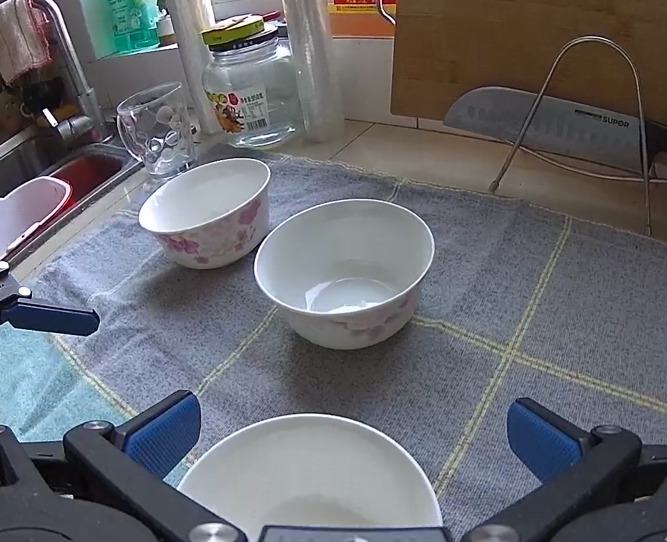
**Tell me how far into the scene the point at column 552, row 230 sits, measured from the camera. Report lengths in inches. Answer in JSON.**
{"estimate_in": 13.7}

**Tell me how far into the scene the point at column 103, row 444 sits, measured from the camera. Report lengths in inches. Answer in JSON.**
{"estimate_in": 3.2}

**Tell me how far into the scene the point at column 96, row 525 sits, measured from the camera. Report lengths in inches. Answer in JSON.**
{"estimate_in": 2.0}

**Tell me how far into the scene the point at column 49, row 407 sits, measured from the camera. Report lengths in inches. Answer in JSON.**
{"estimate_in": 11.1}

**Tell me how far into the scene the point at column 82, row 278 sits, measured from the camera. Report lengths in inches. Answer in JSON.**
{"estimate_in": 15.3}

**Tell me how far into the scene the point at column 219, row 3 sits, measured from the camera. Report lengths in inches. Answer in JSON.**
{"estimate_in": 27.3}

